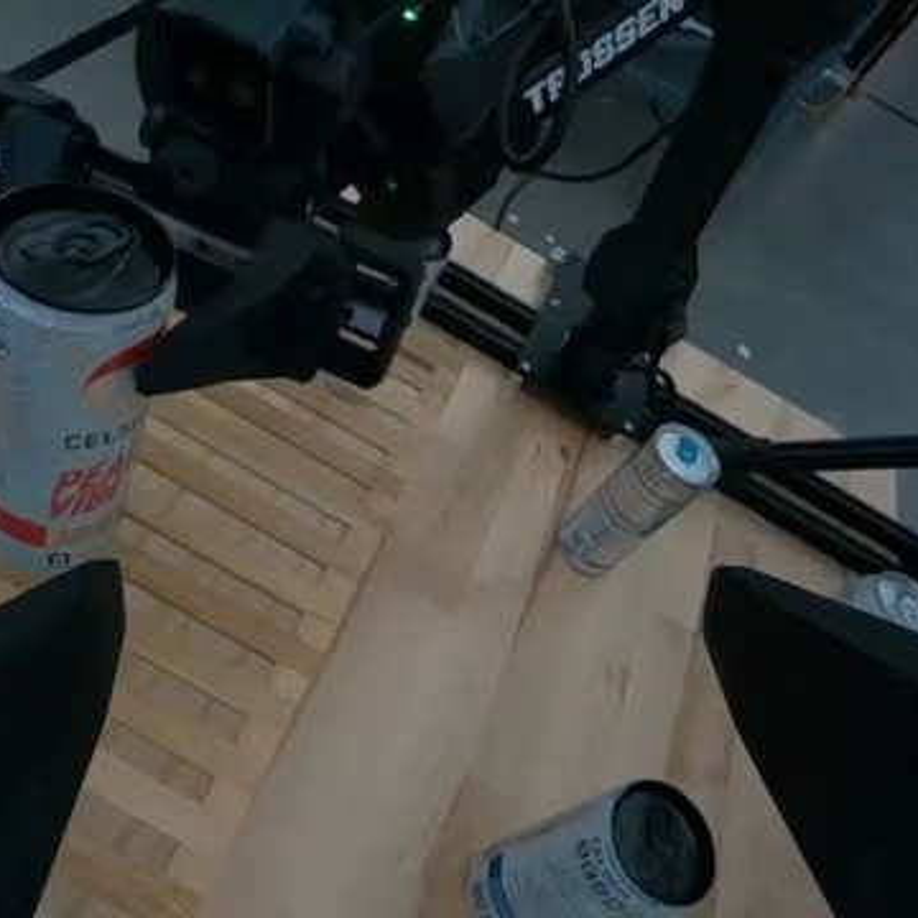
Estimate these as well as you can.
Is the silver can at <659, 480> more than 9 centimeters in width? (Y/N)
N
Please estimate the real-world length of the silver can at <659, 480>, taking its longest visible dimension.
14.4 centimeters
